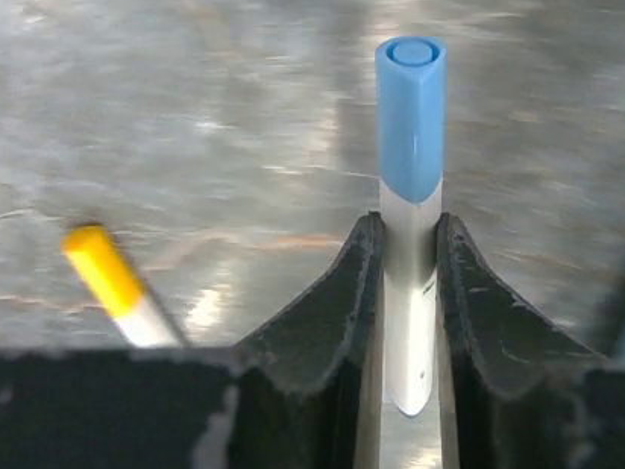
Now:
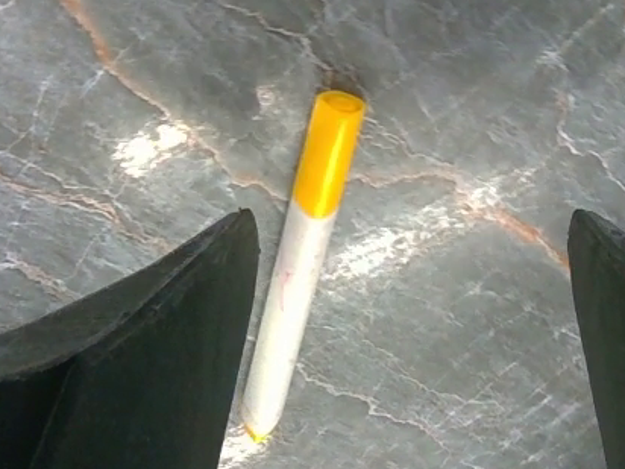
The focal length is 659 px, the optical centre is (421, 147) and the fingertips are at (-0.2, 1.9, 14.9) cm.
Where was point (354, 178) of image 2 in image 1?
[146, 271]
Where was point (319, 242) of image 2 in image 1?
[150, 321]
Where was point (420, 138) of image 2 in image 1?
[168, 224]
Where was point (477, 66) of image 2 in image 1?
[159, 161]
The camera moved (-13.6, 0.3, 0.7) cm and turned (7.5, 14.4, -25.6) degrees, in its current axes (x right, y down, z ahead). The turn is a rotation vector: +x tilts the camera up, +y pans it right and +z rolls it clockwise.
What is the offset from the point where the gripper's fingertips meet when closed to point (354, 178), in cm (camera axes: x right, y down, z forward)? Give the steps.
Match in image 1: (146, 271)
Lens distortion: small
Without the rotation = (146, 271) rotated by (-7.5, -14.4, 25.6) degrees = (-136, 189)
Shift in x = -136 - 354 = -490 px
Pixels from centre = -136 - 421 = -557 px
Depth = (focal length · move right - pixels from centre · move ahead) / shift = (659 · (-13.6) - (-557) · 0.7) / (-490) = (-8962.4 - (-389.9)) / (-490) = -8572.5 / (-490) = 17.5 cm
Right of the camera = (x - centre x) · depth / focal length = (354 - 421) · 17.5 / 659 = -1.8 cm
Down from the camera = (y - centre y) · depth / focal length = (178 - 147) · 17.5 / 659 = 0.8 cm
From the fingertips = (right, down, depth) - fingertips = (-1.8, 0.8, 17.5) - (-0.2, 1.9, 14.9) = (-1.6, -1.1, 2.6) cm
Between the fingers? no
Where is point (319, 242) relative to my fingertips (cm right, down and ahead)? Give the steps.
Match in image 1: (150, 321)
Lens distortion: small
Without the rotation = (150, 321) rotated by (-7.5, -14.4, 25.6) degrees = (-165, 246)
Shift in x = -165 - 319 = -484 px
Pixels from centre = -165 - 421 = -586 px
Depth = (focal length · move right - pixels from centre · move ahead) / shift = (659 · (-13.6) - (-586) · 0.7) / (-484) = (-8962.4 - (-410.2)) / (-484) = -8552.2 / (-484) = 17.7 cm
Right of the camera = (x - centre x) · depth / focal length = (319 - 421) · 17.7 / 659 = -2.7 cm
Down from the camera = (y - centre y) · depth / focal length = (242 - 147) · 17.7 / 659 = 2.6 cm
From the fingertips = (right, down, depth) - fingertips = (-2.7, 2.6, 17.7) - (-0.2, 1.9, 14.9) = (-2.5, 0.7, 2.8) cm
Between the fingers? no
